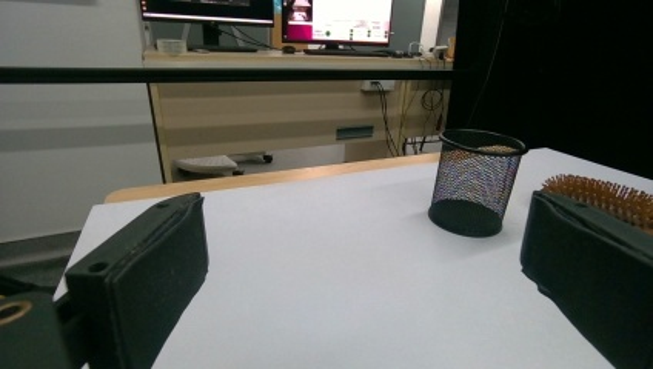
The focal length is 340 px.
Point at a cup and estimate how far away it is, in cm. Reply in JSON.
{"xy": [481, 154], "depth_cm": 32.4}
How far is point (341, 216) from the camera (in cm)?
39.4
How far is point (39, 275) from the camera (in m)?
1.227
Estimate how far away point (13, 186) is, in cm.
118.4
